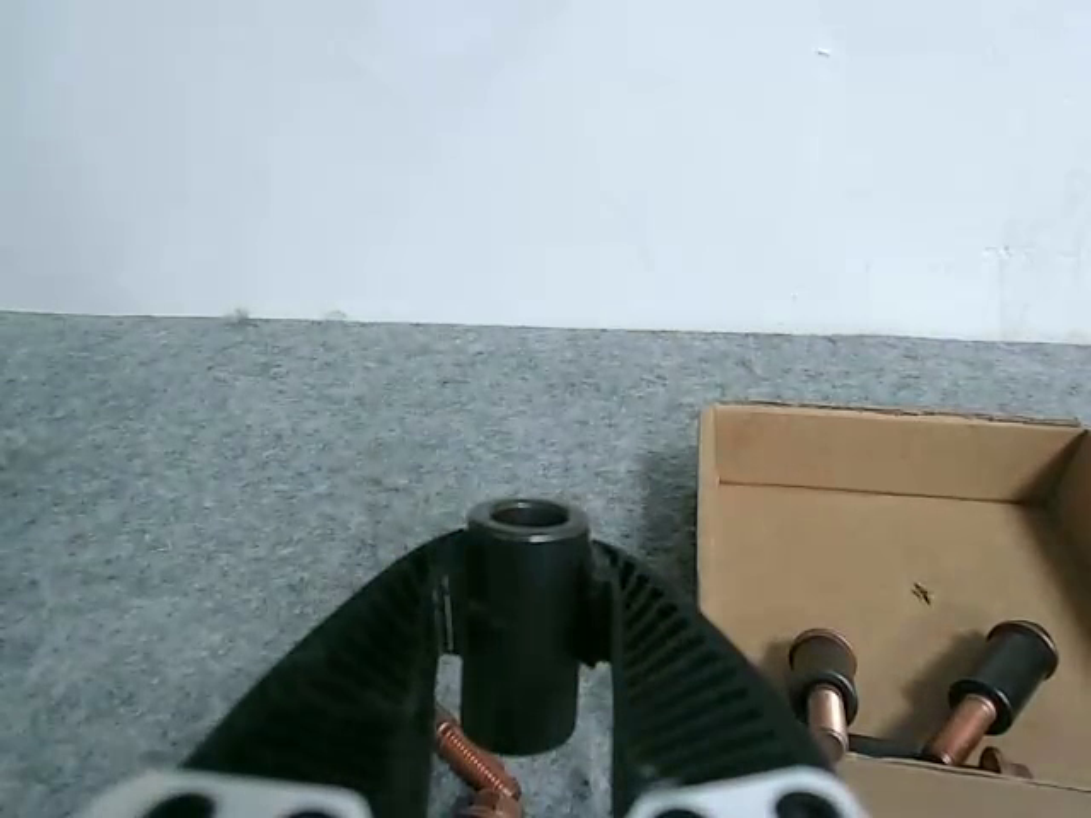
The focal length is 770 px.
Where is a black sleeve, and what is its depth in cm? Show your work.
Position in the image: (524, 655)
Edges: (523, 498), (523, 755)
Span in the image = 755 − 498 = 257 px
Actual span ≈ 4.1 cm
Depth = focal length × actual span ÷ span in the image = 770 × 4.1 ÷ 257 = 12.3 cm
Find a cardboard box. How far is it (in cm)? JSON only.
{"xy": [887, 462], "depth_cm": 31.8}
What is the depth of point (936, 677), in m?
0.250
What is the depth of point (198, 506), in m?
0.326
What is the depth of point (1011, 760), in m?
0.224
